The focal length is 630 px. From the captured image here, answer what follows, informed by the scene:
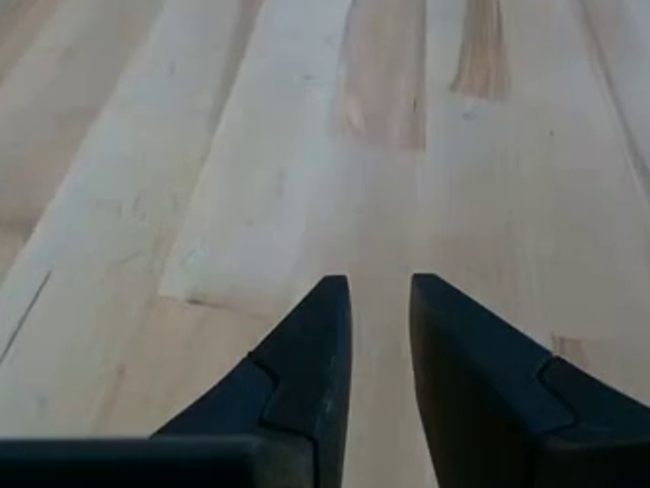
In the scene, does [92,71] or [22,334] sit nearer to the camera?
[22,334]

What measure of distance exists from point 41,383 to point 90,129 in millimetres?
108

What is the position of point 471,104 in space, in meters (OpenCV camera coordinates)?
(0.069, -0.066, 0.296)

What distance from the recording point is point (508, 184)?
263 millimetres

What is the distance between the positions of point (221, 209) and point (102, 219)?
4.1 cm

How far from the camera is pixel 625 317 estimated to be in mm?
227

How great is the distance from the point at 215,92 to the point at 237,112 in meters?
0.02

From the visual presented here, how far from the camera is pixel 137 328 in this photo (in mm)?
196

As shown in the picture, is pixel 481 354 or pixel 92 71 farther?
pixel 92 71

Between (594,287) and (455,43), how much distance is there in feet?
0.52

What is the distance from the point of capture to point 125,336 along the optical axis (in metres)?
0.19

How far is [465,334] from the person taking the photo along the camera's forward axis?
8.3 cm

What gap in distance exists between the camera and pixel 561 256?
0.788 feet

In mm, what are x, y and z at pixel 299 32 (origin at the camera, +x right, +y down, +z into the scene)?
(-13, -106, 314)

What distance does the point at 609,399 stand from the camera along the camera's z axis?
67mm

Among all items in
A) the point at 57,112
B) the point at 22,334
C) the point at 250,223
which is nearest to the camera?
the point at 22,334

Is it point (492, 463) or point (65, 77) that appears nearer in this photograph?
point (492, 463)

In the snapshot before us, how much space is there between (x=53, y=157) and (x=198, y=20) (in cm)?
11.3

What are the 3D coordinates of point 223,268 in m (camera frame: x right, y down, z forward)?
(-0.034, 0.008, 0.215)

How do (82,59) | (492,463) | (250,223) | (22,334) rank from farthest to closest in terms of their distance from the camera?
1. (82,59)
2. (250,223)
3. (22,334)
4. (492,463)

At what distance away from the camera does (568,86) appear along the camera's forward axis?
31.9cm

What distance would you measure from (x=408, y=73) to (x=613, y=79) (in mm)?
115

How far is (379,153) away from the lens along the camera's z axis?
10.39 inches
